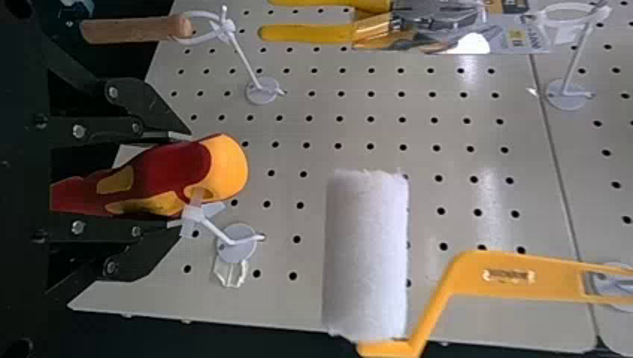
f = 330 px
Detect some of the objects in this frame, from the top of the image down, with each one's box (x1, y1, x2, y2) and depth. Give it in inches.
white plastic hook: [536, 0, 611, 110], 11.6 in
white plastic hook: [173, 4, 285, 104], 12.8 in
wooden handle tool: [79, 13, 193, 45], 9.8 in
white plastic hook: [590, 263, 633, 313], 9.0 in

